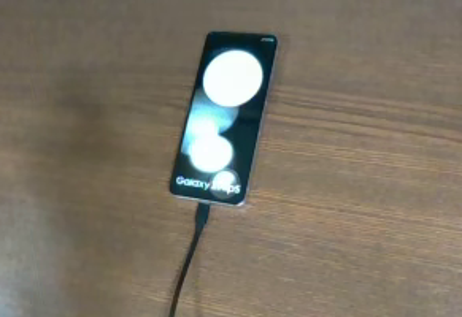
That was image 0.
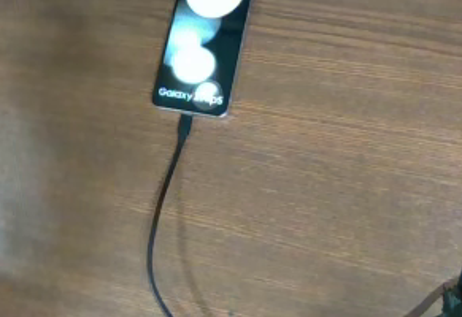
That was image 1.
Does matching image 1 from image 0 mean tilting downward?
yes

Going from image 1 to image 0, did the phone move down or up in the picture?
down

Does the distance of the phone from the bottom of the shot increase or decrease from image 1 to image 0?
decrease

